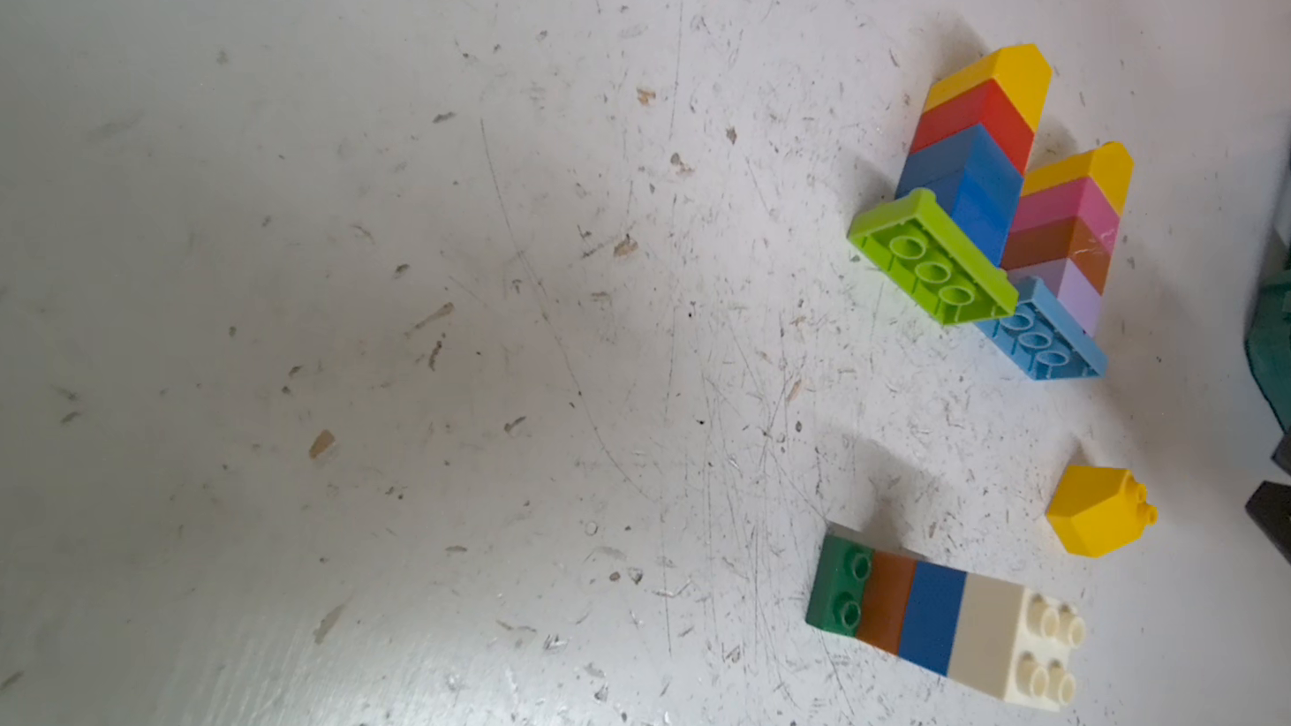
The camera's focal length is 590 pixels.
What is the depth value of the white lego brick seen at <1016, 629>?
Approximately 17 centimetres
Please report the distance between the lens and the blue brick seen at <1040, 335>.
Approximately 26 centimetres
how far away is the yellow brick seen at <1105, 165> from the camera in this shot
Approximately 26 centimetres
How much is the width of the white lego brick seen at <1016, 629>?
Approximately 4 centimetres
